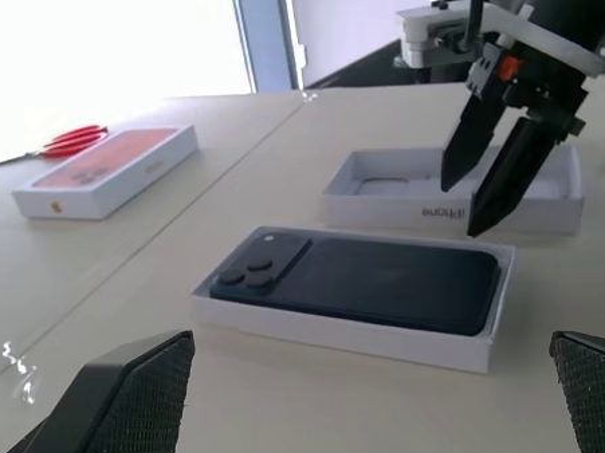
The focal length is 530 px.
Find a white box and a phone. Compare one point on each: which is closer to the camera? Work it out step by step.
White box: at (93, 182), depth: about 46.0 cm
Phone: at (395, 272), depth: about 29.8 cm
Comparison: 29.8 < 46.0
Answer: phone
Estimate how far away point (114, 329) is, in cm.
32.5
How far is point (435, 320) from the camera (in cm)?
26.3
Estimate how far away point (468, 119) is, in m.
0.32
